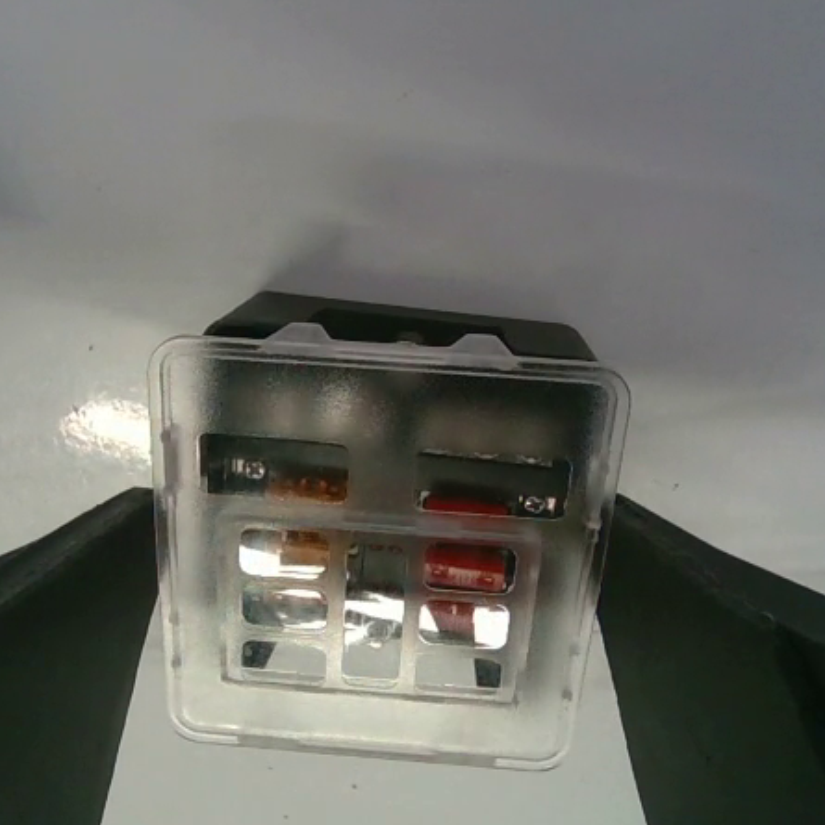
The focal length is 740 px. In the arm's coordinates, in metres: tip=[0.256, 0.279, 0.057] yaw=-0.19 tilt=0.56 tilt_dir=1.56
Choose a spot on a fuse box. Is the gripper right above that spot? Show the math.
Fuse box: pixel (382, 512)
Where the gripper would land: (359, 513)
Error right in the picture ~ 0.006 m
Error up in the picture ~ 0.003 m
Picture right, in the arm's axes = (cos(yaw), sin(yaw)) = (cos(-0.19), sin(-0.19)) = (0.982, -0.189)
Picture up, in the arm's axes = (-sin(yaw), cos(yaw)) = (0.189, 0.982)
Move = error right * picture right + error up * picture up = 0.006 * (0.982, -0.189) + 0.003 * (0.189, 0.982) = (0.006, 0.002) m
Goal = tip + move = (0.256, 0.279) + (0.006, 0.002) = (0.262, 0.281) m
Length of the move = sqrt(0.006**2 + 0.002**2) = 0.006 m
Lined up (within 0.02 m)? 0.006 < 0.02, so yes
